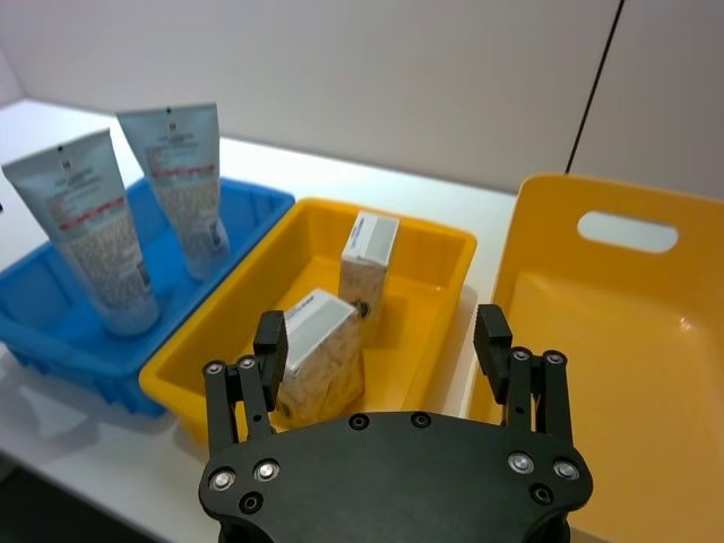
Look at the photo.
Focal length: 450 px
### What's the range from the camera to the surface at (291, 507) (inches)?
4 inches

### What's the range from the camera to the surface at (645, 479) (inches)?
12 inches

### What's the range from the camera to the surface at (449, 34) (inches)?
19 inches

